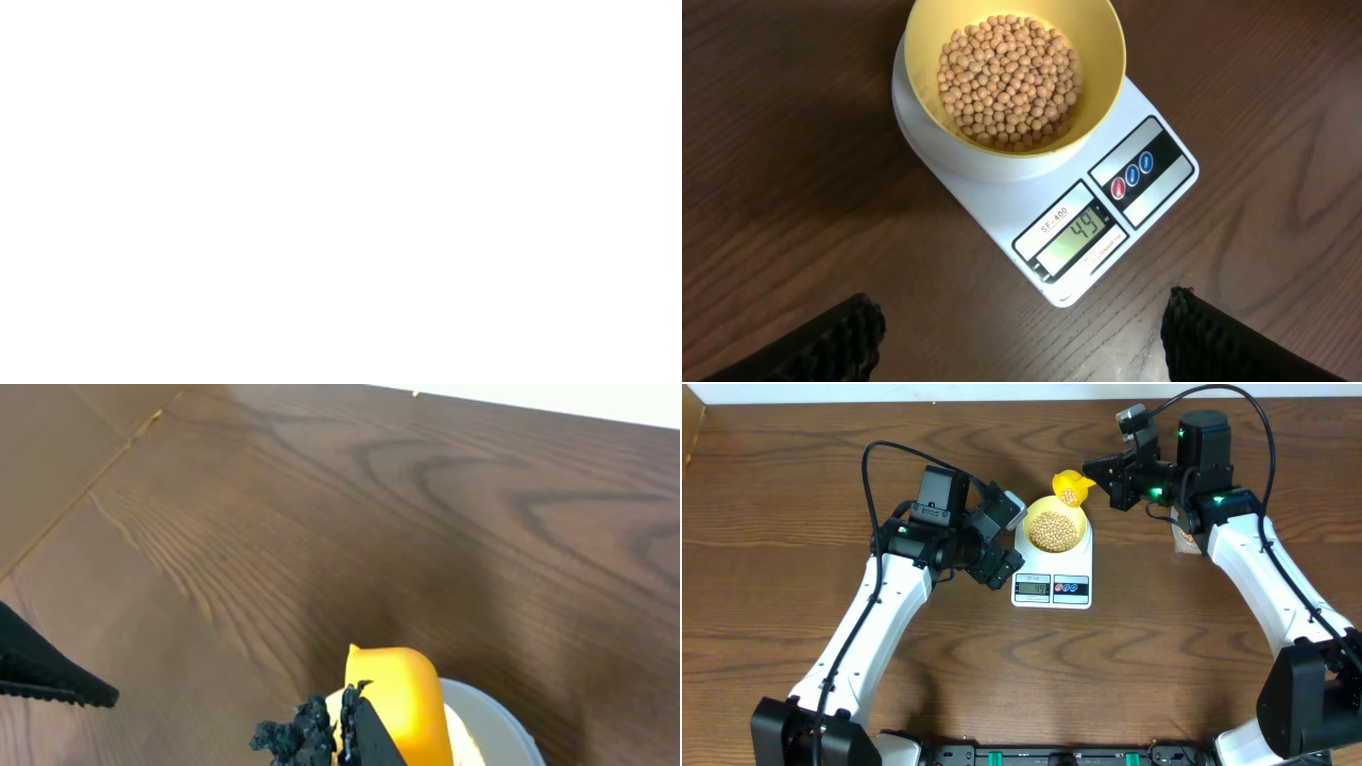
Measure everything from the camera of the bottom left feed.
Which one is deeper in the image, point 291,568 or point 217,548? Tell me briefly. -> It's point 217,548.
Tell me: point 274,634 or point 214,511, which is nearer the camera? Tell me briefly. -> It looks like point 274,634 is nearer.
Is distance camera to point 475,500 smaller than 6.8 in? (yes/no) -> no
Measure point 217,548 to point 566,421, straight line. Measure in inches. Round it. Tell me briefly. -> Roughly 15 in.
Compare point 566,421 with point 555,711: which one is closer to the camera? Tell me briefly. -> It looks like point 555,711 is nearer.
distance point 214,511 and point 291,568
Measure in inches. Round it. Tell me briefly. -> approx 7 in
